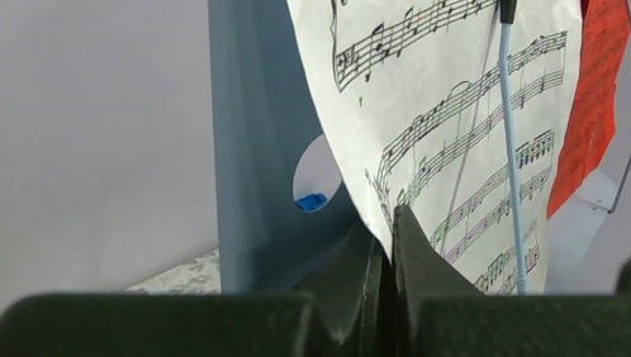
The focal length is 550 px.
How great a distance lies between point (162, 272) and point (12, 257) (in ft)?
0.737

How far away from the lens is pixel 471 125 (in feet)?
0.595

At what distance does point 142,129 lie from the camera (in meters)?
0.688

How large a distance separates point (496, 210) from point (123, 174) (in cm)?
57.5

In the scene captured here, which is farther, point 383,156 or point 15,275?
point 15,275

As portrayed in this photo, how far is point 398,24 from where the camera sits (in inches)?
5.05

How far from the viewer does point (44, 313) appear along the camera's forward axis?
0.123ft

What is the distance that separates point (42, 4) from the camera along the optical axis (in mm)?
530

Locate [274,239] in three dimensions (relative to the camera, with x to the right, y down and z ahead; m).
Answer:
(-0.009, 0.014, 0.132)

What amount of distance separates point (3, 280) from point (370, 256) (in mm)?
699

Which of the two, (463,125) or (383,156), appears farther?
(463,125)

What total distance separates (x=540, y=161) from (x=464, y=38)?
111mm

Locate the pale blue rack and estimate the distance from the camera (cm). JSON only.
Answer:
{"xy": [245, 85], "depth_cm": 11.3}

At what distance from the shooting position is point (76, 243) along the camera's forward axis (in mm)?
731

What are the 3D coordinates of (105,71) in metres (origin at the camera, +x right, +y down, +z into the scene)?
(-0.218, -0.115, 0.607)

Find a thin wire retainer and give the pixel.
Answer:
(511,148)

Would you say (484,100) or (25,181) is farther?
(25,181)

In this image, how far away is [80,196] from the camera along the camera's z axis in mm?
688

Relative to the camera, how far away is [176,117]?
0.707m
